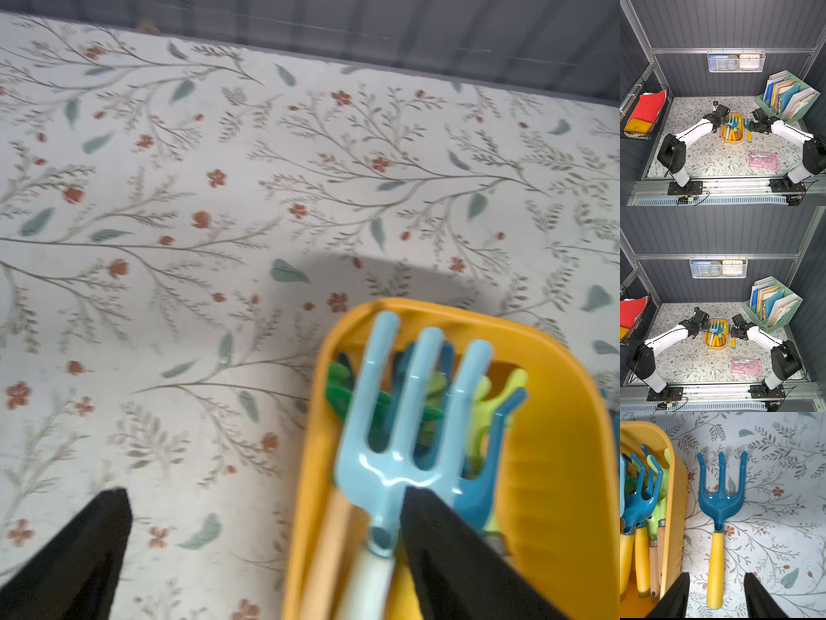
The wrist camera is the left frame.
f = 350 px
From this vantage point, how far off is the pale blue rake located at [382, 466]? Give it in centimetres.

Roughly 19.9 cm

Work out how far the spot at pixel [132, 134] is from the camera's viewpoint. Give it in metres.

Roughly 0.285 m

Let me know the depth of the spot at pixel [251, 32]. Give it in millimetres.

Roughly 357 mm

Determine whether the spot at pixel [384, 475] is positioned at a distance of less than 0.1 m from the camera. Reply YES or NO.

NO

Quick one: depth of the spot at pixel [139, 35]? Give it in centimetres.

Roughly 31.6 cm

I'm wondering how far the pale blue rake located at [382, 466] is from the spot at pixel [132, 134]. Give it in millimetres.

Roughly 309 mm

